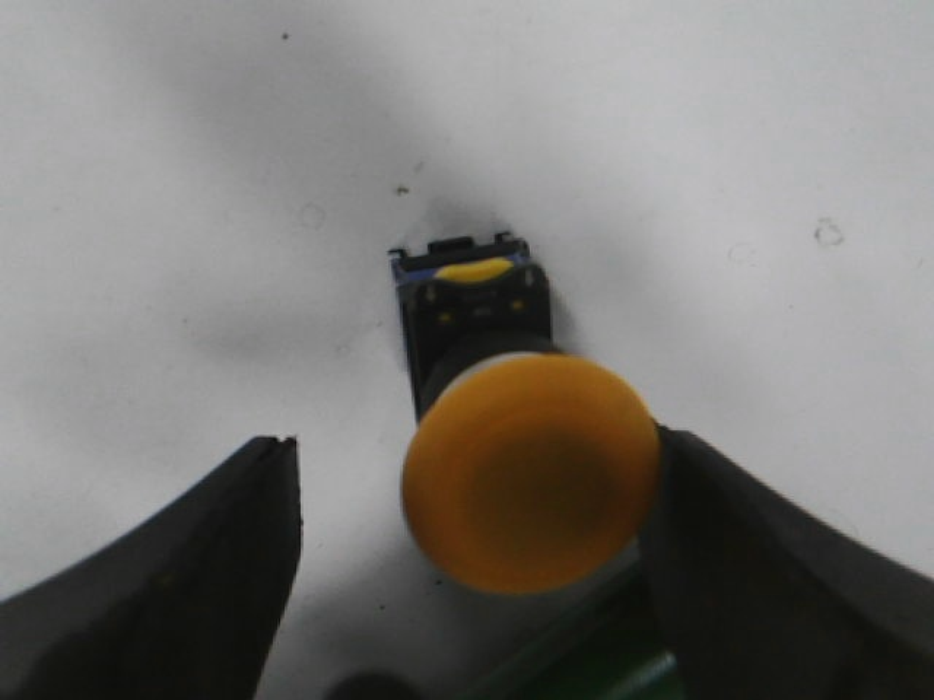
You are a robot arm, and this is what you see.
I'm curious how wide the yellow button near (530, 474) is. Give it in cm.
3.8 cm
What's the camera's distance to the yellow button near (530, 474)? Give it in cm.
10.0 cm
